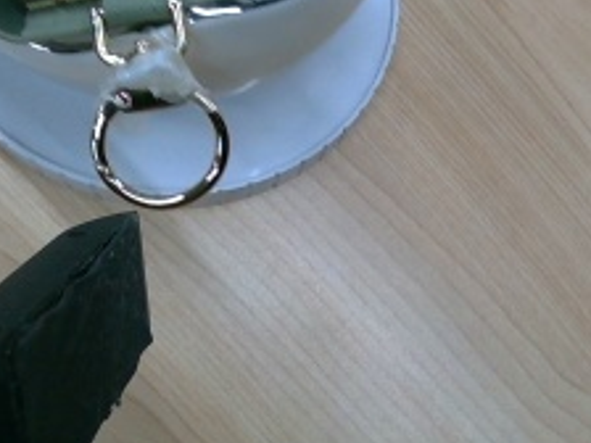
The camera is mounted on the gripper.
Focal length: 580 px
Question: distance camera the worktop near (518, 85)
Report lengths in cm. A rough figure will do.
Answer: 24 cm, roughly.

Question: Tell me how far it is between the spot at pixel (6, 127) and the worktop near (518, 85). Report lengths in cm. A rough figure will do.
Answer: 19 cm

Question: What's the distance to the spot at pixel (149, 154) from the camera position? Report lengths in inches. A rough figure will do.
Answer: Roughly 8 in from the viewpoint.

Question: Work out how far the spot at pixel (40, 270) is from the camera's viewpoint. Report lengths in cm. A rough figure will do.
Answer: The depth is 8 cm.

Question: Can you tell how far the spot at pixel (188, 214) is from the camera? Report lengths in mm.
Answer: 204 mm.

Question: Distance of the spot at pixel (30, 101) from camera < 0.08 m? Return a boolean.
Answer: False

